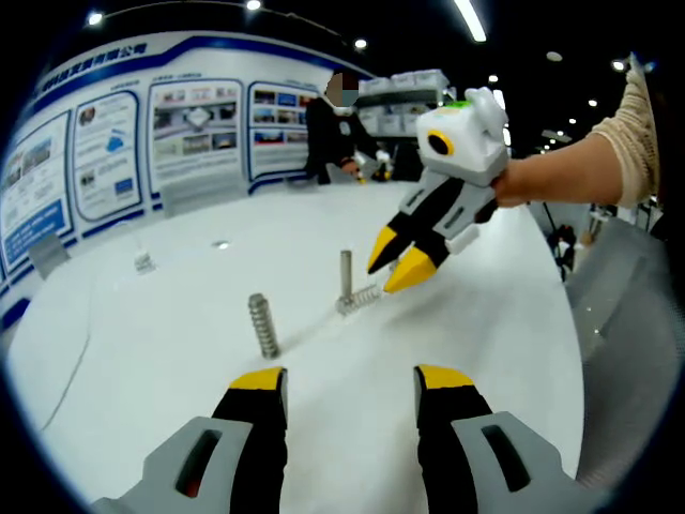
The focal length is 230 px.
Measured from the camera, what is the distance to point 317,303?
0.795ft

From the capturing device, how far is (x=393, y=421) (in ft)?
0.391

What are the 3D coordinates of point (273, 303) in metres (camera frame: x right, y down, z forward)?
(-0.081, 0.046, 0.241)

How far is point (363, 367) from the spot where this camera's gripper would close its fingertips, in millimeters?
55

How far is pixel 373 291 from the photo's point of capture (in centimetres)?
25.8

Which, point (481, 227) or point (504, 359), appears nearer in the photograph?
point (504, 359)

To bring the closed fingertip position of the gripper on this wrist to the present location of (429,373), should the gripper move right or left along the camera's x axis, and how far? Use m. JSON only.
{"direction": "right", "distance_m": 0.036}

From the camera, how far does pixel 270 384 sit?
0.280 ft

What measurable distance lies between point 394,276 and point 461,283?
0.139 metres

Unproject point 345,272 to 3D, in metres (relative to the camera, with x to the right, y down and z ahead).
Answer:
(-0.001, 0.010, 0.225)

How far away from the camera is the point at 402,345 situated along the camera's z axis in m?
0.184

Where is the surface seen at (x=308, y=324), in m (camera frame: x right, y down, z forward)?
(-0.036, 0.060, 0.210)

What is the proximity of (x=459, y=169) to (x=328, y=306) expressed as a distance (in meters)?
0.187

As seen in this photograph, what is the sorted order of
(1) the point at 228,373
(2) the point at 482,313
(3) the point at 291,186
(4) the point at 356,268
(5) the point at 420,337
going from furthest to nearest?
(3) the point at 291,186 → (4) the point at 356,268 → (2) the point at 482,313 → (5) the point at 420,337 → (1) the point at 228,373

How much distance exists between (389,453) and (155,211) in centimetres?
212.7

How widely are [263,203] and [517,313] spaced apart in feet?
2.734

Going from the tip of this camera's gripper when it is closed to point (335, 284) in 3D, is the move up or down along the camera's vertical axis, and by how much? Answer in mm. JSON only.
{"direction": "up", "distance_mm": 31}

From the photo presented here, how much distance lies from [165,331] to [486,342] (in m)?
0.329

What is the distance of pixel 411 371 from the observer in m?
0.158

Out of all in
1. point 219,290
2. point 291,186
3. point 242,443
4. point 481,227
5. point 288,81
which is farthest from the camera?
point 288,81

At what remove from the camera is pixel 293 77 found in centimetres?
188.6

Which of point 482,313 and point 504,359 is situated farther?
point 482,313

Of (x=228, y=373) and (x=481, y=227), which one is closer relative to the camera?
(x=228, y=373)

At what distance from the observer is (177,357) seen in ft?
0.504

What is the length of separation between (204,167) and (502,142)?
2.164m

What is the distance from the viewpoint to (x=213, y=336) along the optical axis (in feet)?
0.609

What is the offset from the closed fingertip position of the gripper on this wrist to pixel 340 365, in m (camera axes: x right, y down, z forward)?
(-0.008, 0.023, 0.050)
